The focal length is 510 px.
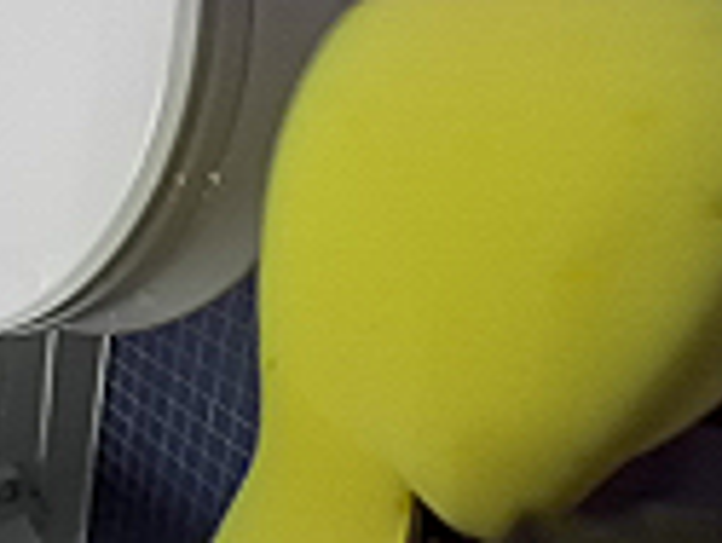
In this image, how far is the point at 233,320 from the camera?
850 millimetres

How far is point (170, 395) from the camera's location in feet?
3.147

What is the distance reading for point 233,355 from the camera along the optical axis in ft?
2.808

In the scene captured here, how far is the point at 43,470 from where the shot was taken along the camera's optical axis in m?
1.048

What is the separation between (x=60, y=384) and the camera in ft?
3.335

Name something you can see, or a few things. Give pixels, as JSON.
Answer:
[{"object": "yellow sponge", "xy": [540, 262]}, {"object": "lid", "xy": [31, 141]}]

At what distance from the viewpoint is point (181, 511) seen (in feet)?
3.174

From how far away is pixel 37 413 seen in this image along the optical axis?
100.0 cm

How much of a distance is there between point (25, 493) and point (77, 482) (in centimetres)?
12.4

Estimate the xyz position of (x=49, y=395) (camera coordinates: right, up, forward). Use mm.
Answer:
(-617, -246, 1006)

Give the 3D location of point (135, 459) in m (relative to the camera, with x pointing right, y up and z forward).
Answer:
(-0.460, -0.385, 1.036)

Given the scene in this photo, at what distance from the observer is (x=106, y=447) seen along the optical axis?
109.1 centimetres
